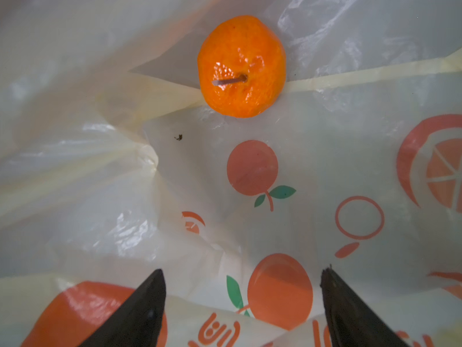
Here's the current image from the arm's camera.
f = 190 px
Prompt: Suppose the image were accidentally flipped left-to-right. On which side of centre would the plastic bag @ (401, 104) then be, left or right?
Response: left

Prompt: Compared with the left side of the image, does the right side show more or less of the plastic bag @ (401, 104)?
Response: more

